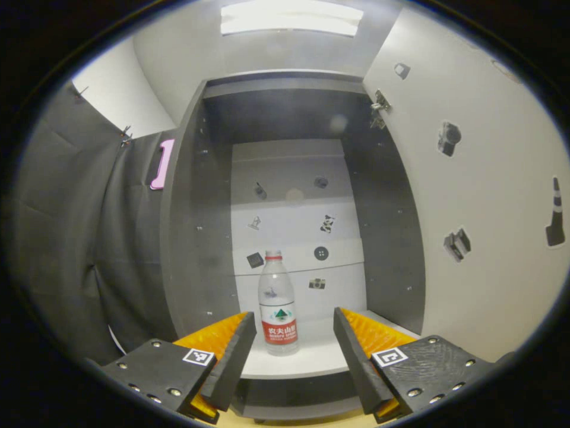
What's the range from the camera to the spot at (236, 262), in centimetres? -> The estimated depth of the spot at (236, 262) from the camera is 46.5 cm.
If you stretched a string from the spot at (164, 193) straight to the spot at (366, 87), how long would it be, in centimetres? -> The real-world distance between the spot at (164, 193) and the spot at (366, 87) is approximately 45.3 cm.
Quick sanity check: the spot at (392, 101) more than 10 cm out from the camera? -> yep
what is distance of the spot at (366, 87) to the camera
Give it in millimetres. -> From the viewpoint of this photo, the spot at (366, 87) is 305 mm away.
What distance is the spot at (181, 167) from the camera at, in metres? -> The camera is separated from the spot at (181, 167) by 0.239 m.
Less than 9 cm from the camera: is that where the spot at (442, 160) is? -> nope
